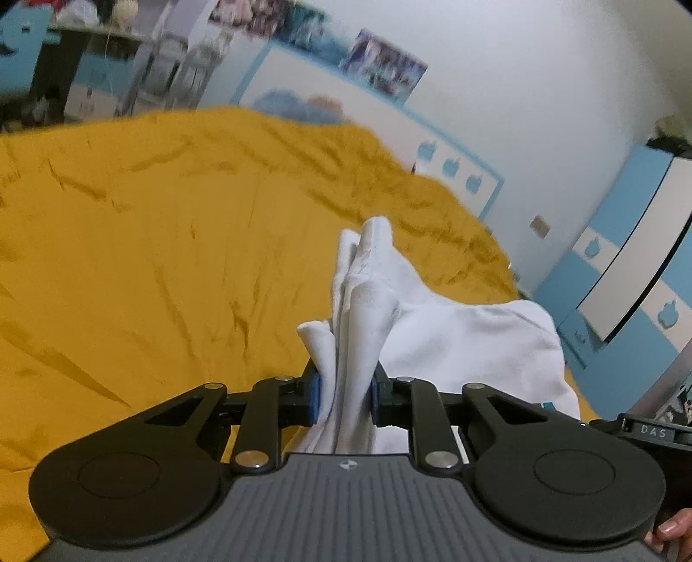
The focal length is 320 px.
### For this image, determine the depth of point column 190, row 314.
Point column 190, row 314 sits about 0.9 ft away.

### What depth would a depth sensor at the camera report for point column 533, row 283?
Close to 6.7 ft.

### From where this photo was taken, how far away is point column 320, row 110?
4.1 ft from the camera.

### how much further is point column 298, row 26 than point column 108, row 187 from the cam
3.3 ft, approximately.

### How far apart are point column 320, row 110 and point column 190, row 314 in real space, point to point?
It comes to 4.1 ft.

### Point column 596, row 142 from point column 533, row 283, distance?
About 3.8 ft, straight-line.

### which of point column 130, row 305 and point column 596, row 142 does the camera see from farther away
point column 596, row 142

